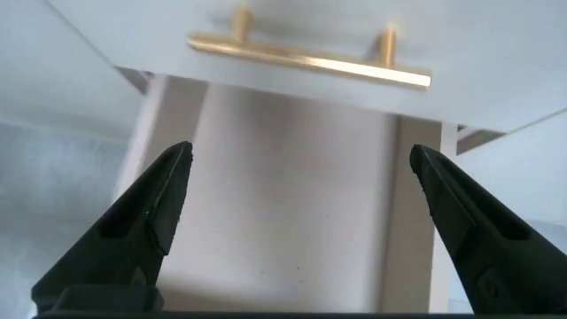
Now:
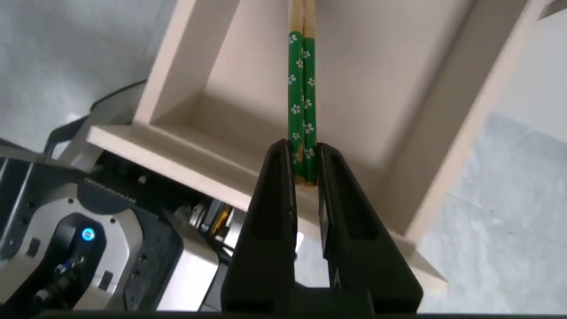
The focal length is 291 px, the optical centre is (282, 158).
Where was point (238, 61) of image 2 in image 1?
[186, 247]
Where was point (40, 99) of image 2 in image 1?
out of view
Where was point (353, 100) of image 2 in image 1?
[314, 260]
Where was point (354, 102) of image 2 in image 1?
[316, 262]
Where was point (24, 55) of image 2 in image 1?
out of view
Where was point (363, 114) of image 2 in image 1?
[329, 273]
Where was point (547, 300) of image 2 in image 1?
out of view
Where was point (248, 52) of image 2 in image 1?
[195, 236]
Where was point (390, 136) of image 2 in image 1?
[364, 289]
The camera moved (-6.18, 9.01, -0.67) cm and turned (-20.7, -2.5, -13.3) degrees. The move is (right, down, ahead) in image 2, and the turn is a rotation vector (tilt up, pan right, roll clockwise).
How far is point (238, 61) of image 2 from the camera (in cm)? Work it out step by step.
In image 1: (186, 247)
Lens distortion: small
Without the rotation = (186, 247) rotated by (20.7, 2.5, 13.3) degrees = (197, 118)
Parallax in y = 118 - 61 = 57 px
Pixels from centre = 118 - 158 = -40 px
Depth = (focal length * move down - pixels from centre * move ahead) / parallax = (291 * 9.01 - (-40) * (-0.67)) / 57 = (2621.91 - 26.8) / 57 = 2595.11 / 57 = 45.5 cm
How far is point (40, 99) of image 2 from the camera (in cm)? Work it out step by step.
In image 1: out of view, so can't triangulate
Depth ≈ 85.0 cm
